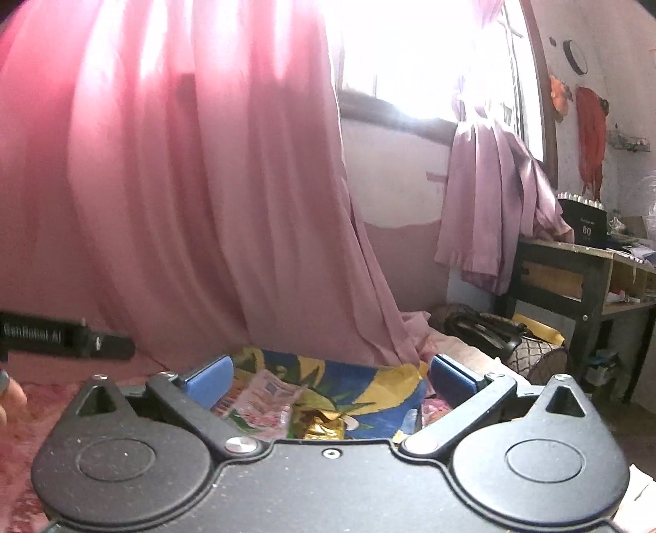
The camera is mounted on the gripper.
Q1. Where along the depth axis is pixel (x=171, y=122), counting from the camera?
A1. 482 millimetres

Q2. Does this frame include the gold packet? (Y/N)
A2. Y

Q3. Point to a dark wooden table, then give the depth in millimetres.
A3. (x=582, y=271), 558 millimetres

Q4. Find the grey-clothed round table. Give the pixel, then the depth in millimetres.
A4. I can't spot any grey-clothed round table.

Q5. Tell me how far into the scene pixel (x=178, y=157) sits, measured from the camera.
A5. 503 millimetres

